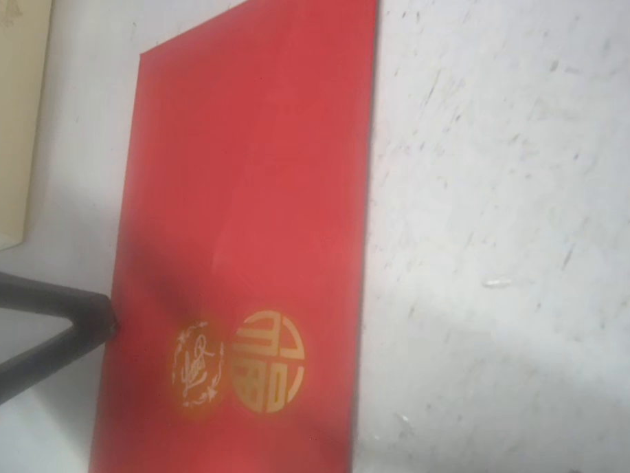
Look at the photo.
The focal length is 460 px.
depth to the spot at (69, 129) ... 21 centimeters
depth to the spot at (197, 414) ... 13 centimeters
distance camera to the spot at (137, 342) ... 15 centimeters
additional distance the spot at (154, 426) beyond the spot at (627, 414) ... 6 centimeters
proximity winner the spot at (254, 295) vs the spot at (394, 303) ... the spot at (394, 303)
